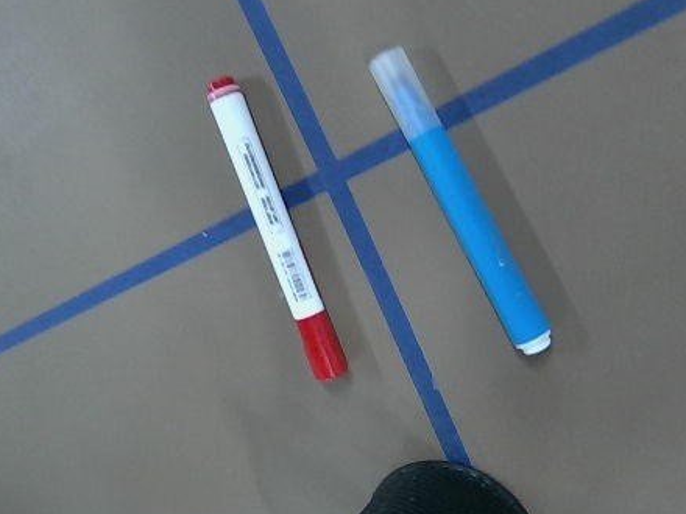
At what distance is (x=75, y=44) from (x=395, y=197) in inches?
7.28

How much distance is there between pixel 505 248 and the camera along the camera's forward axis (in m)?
0.29

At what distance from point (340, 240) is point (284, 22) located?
0.10 metres

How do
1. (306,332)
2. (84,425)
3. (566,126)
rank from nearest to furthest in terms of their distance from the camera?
(566,126)
(306,332)
(84,425)

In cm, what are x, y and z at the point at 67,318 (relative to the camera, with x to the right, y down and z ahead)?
(-15.7, 3.5, 40.0)

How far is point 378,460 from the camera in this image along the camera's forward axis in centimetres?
34.2

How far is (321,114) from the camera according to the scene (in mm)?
319

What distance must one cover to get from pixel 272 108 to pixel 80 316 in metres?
0.17

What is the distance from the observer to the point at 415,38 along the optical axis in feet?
0.97

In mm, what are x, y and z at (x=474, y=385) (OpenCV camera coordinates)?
(57, 56, 316)

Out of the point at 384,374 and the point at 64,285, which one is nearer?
the point at 384,374

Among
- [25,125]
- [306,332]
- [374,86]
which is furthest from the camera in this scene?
[25,125]

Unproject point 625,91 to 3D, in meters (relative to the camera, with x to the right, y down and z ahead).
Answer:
(0.103, -0.060, 0.272)

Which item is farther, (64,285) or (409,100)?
(64,285)

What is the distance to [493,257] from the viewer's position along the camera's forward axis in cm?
29.0

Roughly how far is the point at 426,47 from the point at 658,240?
0.12m

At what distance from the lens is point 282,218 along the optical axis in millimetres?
324

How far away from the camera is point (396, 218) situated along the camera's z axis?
0.32m

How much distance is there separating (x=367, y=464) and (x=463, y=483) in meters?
0.05

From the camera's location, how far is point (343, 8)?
306 millimetres

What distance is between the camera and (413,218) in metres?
0.31

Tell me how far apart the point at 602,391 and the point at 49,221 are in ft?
0.96

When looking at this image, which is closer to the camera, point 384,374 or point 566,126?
point 566,126
